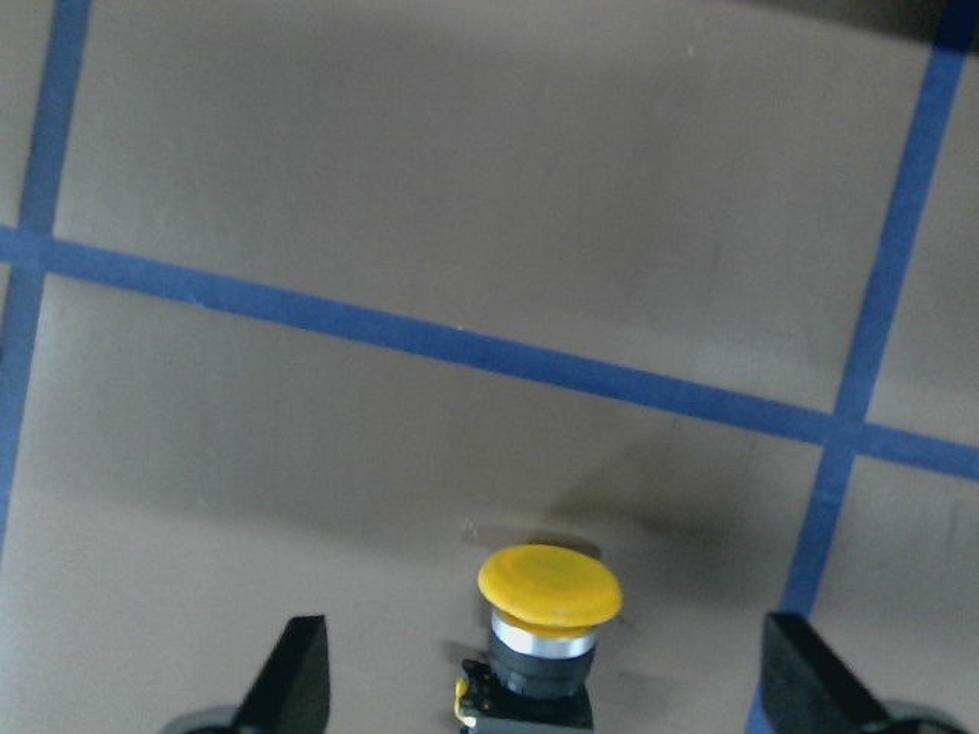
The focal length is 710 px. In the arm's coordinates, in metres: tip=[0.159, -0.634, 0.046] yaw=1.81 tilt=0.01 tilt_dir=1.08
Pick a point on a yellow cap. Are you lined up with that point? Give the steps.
Yellow cap: pixel (542, 584)
Going straight down, the gripper lands at: (541, 586)
Offset right in the image ~ 0.000 m
Offset up in the image ~ 0.000 m
Image right, in the arm's axes = (cos(yaw), sin(yaw)) = (cos(1.81), sin(1.81)) = (-0.237, 0.972)
Image up, in the arm's axes = (-sin(yaw), cos(yaw)) = (-0.972, -0.237)
Move = offset right * image right + offset up * image up = 0.000 * (-0.237, 0.972) + 0.000 * (-0.972, -0.237) = (0.000, 0.000) m
Goal = tip + move = (0.159, -0.634) + (0.000, 0.000) = (0.159, -0.634) m
Distance to move = sqrt(0.000**2 + 0.000**2) = 0.000 m
Lined up (within 0.02 m)? 0.000 < 0.02, so yes
